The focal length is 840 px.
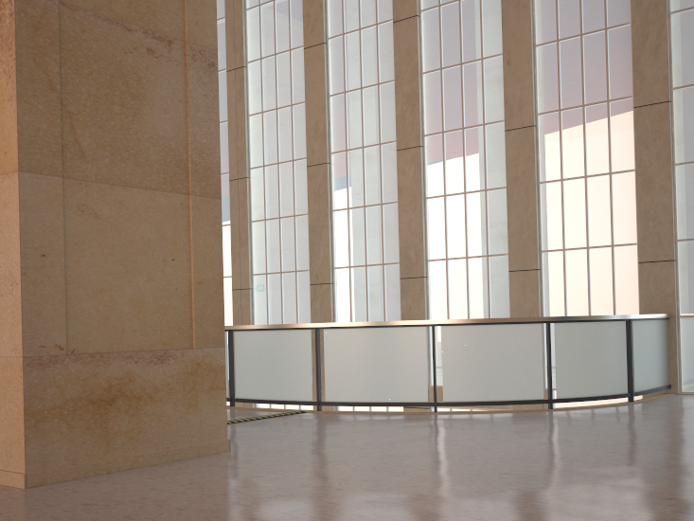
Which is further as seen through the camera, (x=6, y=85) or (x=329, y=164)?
(x=329, y=164)

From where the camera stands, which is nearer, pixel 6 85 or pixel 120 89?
pixel 6 85

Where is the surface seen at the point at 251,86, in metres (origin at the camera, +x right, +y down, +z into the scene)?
(-3.00, -5.45, 26.95)

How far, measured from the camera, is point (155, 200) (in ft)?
36.1

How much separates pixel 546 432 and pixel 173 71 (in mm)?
7467

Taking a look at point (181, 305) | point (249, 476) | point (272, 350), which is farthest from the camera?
point (272, 350)

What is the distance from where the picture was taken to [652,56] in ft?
61.6

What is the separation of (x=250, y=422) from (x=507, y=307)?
332 inches

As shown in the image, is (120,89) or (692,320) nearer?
(120,89)

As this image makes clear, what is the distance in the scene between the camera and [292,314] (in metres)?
25.5

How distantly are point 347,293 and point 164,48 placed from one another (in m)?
13.6

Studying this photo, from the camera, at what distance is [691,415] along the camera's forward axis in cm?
1411

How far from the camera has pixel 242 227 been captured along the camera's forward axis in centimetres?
2673

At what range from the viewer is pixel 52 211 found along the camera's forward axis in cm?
980

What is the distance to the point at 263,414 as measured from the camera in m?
16.4

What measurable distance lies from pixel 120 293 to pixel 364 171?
558 inches

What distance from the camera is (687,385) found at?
59.1ft

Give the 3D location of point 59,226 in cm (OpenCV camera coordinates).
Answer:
(-333, -38, 985)

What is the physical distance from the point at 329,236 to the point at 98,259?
1443 cm

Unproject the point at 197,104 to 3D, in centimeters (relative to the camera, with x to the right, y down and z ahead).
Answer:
(-203, -211, 1165)

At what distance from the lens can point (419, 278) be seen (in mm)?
22410

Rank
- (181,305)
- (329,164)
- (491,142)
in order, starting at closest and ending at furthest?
1. (181,305)
2. (491,142)
3. (329,164)

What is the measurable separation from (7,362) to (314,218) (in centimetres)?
1575
